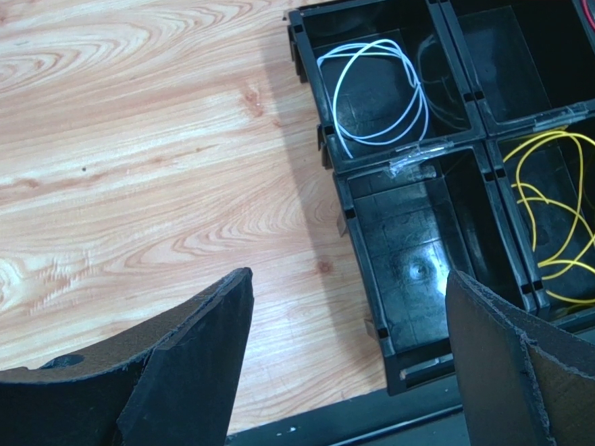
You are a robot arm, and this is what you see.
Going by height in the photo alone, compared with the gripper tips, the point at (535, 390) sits lower.
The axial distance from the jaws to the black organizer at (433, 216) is 186 millimeters.
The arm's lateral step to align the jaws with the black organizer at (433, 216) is 75 millimeters right.
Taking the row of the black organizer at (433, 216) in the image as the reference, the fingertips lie below it.
